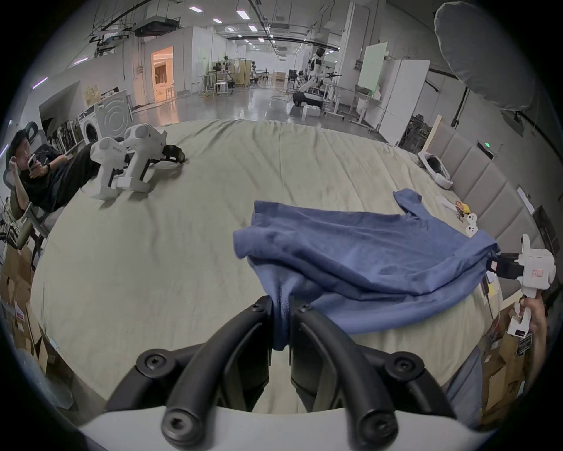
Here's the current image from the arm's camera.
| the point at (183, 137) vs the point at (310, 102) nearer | the point at (183, 137) |
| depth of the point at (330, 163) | 0.54 m |
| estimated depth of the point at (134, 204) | 0.33 m |
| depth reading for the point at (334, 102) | 3.65 m |
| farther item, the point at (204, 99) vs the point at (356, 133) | the point at (204, 99) |
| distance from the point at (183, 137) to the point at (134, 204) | 0.43 m |
